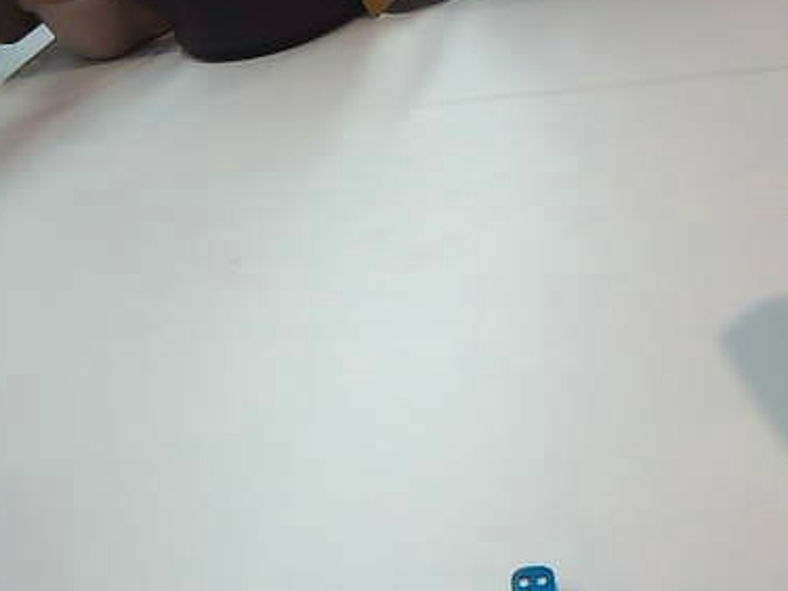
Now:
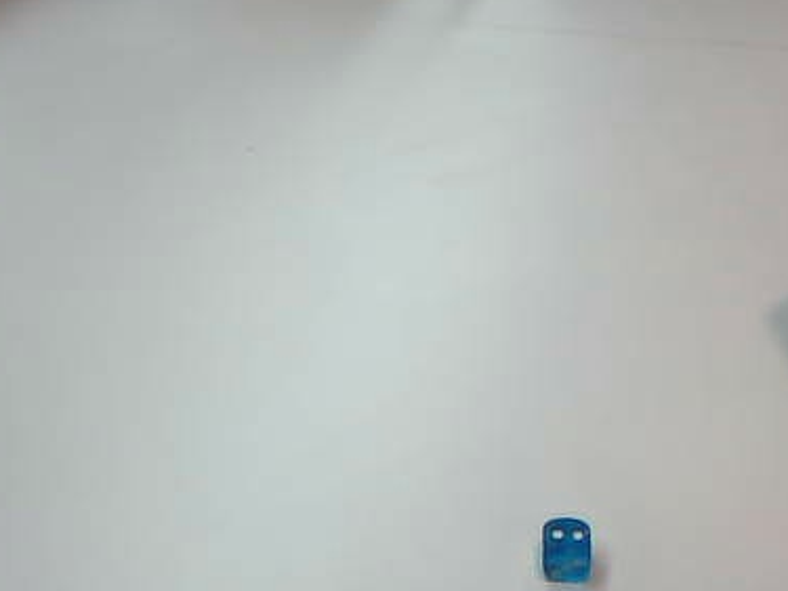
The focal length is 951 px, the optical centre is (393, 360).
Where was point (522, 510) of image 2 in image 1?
[496, 560]
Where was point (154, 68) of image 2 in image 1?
[144, 197]
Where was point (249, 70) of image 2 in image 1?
[228, 184]
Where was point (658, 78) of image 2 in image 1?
[601, 124]
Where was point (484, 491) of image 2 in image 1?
[465, 548]
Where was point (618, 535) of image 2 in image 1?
[588, 571]
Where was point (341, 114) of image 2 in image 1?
[314, 211]
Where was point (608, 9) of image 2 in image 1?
[551, 64]
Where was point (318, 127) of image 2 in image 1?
[294, 227]
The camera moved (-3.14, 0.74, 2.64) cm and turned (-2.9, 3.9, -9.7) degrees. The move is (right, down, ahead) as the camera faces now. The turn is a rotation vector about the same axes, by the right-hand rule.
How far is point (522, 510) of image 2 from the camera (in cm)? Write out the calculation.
Same point in image 1: (496, 560)
Lens distortion: small
With the camera's turn undone = (496, 560) rotated by (2.9, -3.9, 9.7) degrees = (400, 519)
Parallax in x = 400 − 522 = -122 px
Pixels from centre = 400 − 393 = 7 px
Depth = (focal length × move right − pixels from centre × move ahead) ÷ parallax = (951 × (-3.14) − 7 × 2.64) ÷ (-122) = (-2986.14 − 18.48) ÷ (-122) = -3004.62 ÷ (-122) = 24.6 cm
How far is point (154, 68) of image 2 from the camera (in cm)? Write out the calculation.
Same point in image 1: (144, 197)
Lens distortion: small
With the camera's turn undone = (144, 197) rotated by (2.9, -3.9, 9.7) degrees = (107, 97)
Parallax in x = 107 − 154 = -47 px
Pixels from centre = 107 − 393 = -286 px
Depth = (focal length × move right − pixels from centre × move ahead) ÷ parallax = (951 × (-3.14) − (-286) × 2.64) ÷ (-47) = (-2986.14 − (-755.04)) ÷ (-47) = -2231.1 ÷ (-47) = 47.5 cm
